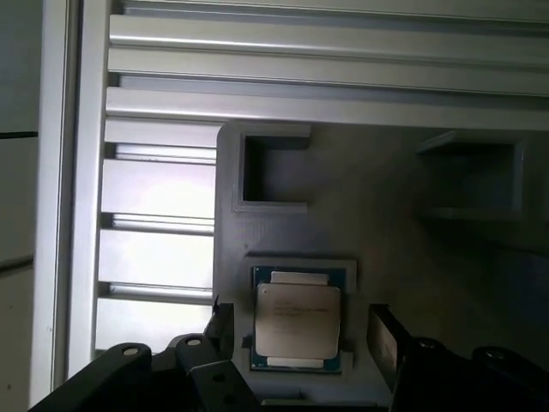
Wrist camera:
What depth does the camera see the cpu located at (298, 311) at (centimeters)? Roughly 17.0 centimeters.
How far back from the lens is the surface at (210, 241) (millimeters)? Depth: 191 millimeters.
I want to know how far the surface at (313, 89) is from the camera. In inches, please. It's about 7.4 inches away.
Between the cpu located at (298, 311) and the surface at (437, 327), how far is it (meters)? My estimate is 0.079 meters.
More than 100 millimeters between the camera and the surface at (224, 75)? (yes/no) yes
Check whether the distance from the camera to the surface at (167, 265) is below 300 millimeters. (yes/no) yes
